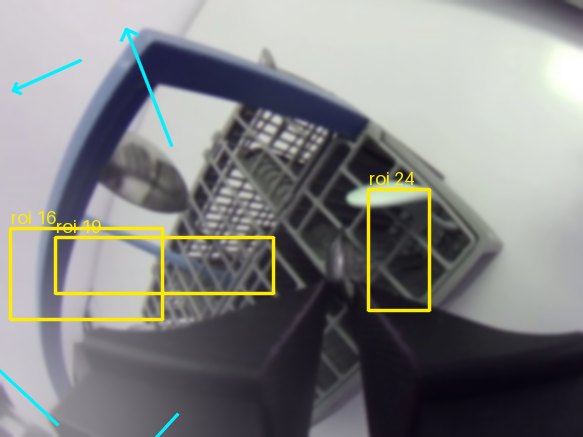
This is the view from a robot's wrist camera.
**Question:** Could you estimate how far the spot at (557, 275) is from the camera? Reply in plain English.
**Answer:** Relative to the camera, the spot at (557, 275) sits at a depth of 15.4 centimeters.

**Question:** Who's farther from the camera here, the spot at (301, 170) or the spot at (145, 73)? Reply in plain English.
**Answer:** In terms of distance to the camera, between the spot at (301, 170) and the spot at (145, 73) the larger belongs to the spot at (301, 170).

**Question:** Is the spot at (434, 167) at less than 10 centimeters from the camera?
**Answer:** no

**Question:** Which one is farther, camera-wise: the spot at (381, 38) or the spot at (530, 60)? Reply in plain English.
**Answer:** Measured from the camera, the farther of the spot at (381, 38) and the spot at (530, 60) is the spot at (381, 38).

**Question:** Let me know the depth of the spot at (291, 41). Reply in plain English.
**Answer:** From the viewpoint of this photo, the spot at (291, 41) is 33.4 centimeters away.

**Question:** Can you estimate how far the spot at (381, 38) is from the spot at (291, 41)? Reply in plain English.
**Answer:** Between the spot at (291, 41) and the spot at (381, 38), the distance is 11.9 centimeters.

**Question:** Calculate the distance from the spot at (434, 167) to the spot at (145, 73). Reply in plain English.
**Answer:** The straight-line distance between the spot at (434, 167) and the spot at (145, 73) is 20.6 centimeters.

